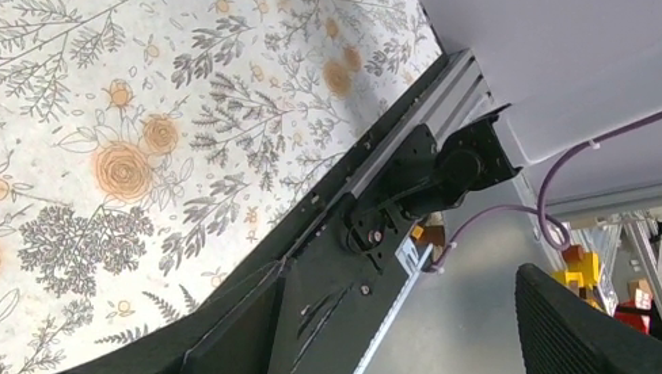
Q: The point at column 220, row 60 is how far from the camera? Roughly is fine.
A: The depth is 50 centimeters.
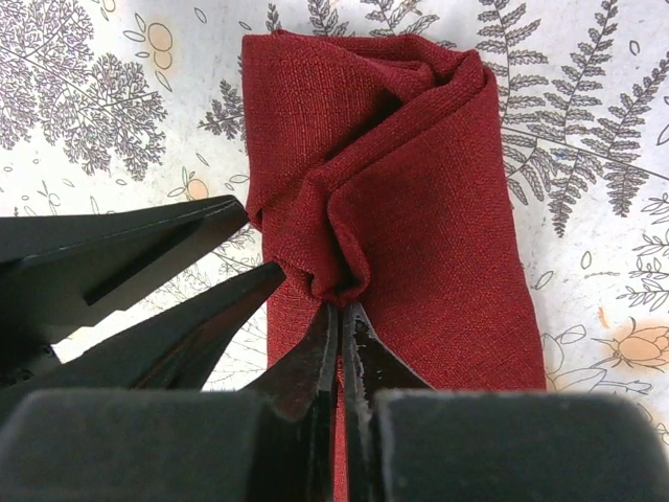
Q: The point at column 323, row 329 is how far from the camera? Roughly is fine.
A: The depth is 11 centimeters.
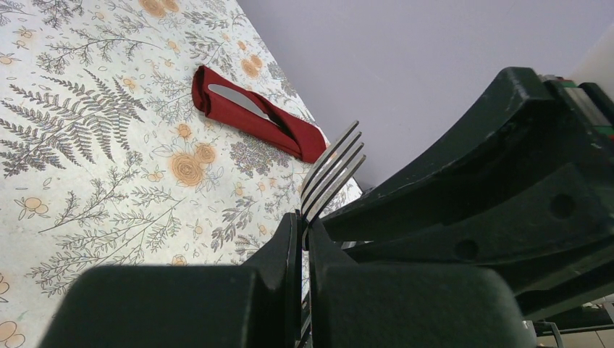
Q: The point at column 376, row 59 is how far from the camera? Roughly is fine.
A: The depth is 67 centimeters.
